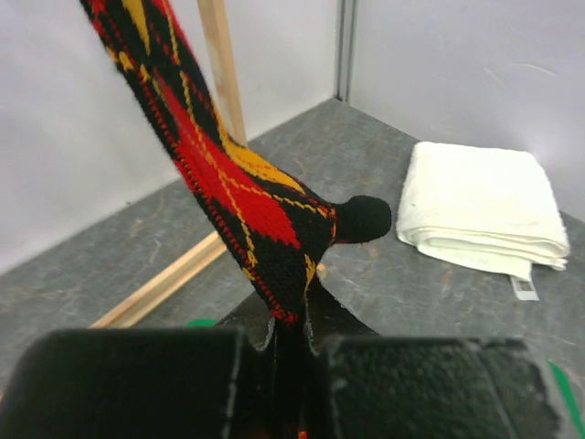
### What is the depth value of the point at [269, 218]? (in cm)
9.7 cm.

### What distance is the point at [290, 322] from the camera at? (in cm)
8.4 cm.

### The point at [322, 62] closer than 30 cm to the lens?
No.

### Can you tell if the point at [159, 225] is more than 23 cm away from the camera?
Yes.

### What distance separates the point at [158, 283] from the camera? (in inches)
16.9 in.

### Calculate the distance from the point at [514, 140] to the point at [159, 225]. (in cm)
59.2 cm.

